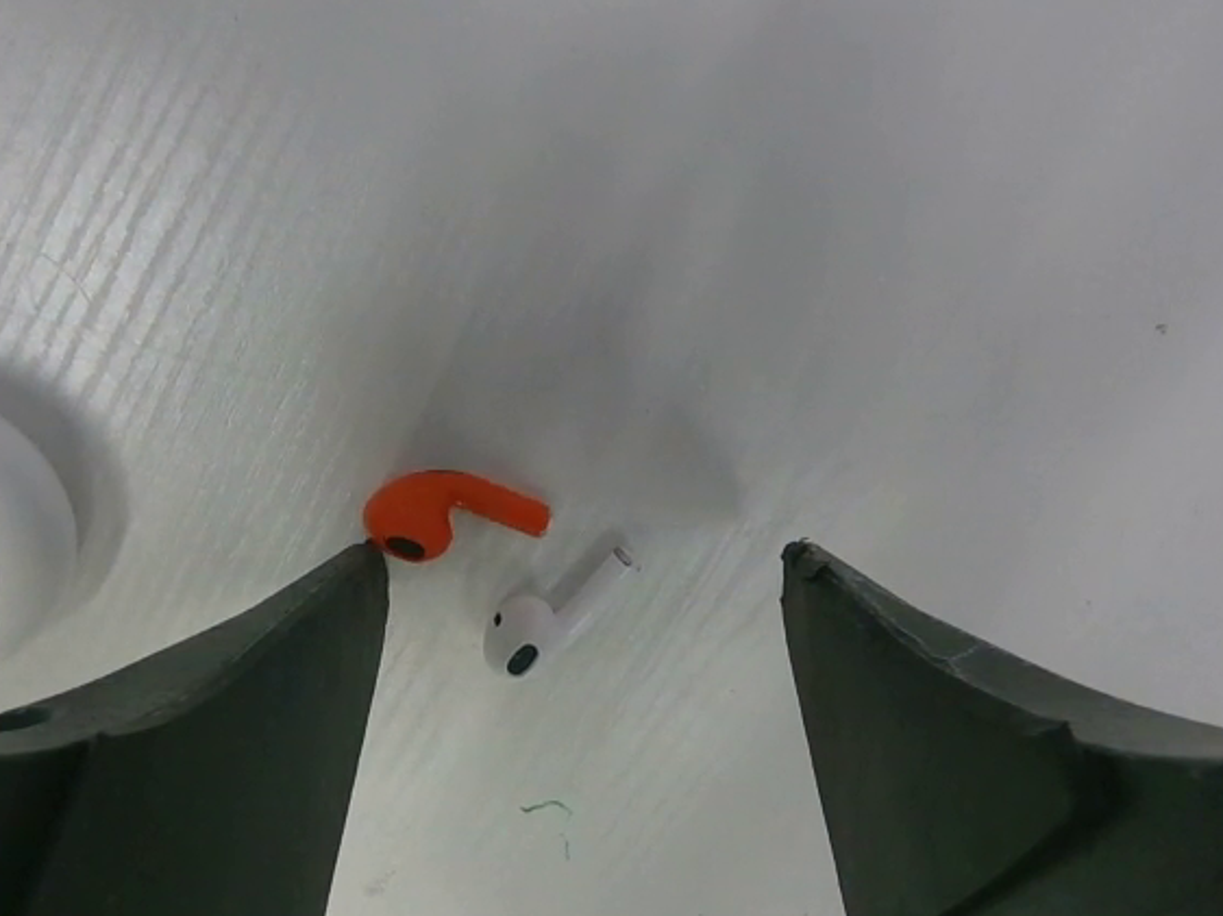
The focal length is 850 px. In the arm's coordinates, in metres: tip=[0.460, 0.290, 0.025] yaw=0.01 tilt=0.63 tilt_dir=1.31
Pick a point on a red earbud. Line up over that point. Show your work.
Red earbud: at (408, 514)
Spot straight below the gripper: (574, 541)
Error right in the picture ~ -0.030 m
Error up in the picture ~ 0.009 m
Picture right, in the arm's axes = (cos(yaw), sin(yaw)) = (cos(0.01), sin(0.01)) = (1.000, 0.010)
Picture up, in the arm's axes = (-sin(yaw), cos(yaw)) = (-0.010, 1.000)
Move = error right * picture right + error up * picture up = -0.030 * (1.000, 0.010) + 0.009 * (-0.010, 1.000) = (-0.030, 0.009) m
New position = tip + move = (0.460, 0.290) + (-0.030, 0.009) = (0.430, 0.299) m
Distance to move = sqrt((-0.030)**2 + 0.009**2) = 0.031 m
Lined up before the move (within 0.02 m)? 0.031 >= 0.02, so no
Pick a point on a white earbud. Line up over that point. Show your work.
White earbud: at (529, 634)
Spot straight below the gripper: (574, 541)
Error right in the picture ~ -0.010 m
Error up in the picture ~ -0.013 m
Picture right, in the arm's axes = (cos(yaw), sin(yaw)) = (cos(0.01), sin(0.01)) = (1.000, 0.010)
Picture up, in the arm's axes = (-sin(yaw), cos(yaw)) = (-0.010, 1.000)
Move = error right * picture right + error up * picture up = -0.010 * (1.000, 0.010) + (-0.013) * (-0.010, 1.000) = (-0.010, -0.013) m
New position = tip + move = (0.460, 0.290) + (-0.010, -0.013) = (0.450, 0.277) m
Distance to move = sqrt((-0.010)**2 + (-0.013)**2) = 0.016 m
Lined up before the move (within 0.02 m)? 0.016 < 0.02, so yes
